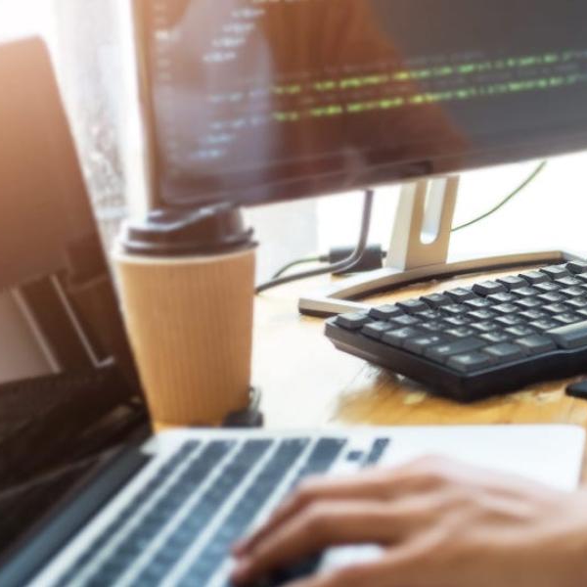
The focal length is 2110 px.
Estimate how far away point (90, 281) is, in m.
1.090
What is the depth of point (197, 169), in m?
1.236
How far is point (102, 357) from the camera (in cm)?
108.6
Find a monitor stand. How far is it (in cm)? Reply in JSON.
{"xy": [416, 252], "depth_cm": 149.2}
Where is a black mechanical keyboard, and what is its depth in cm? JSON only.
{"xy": [541, 321], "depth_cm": 124.5}
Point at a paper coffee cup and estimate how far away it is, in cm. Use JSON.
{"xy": [191, 311], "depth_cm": 115.3}
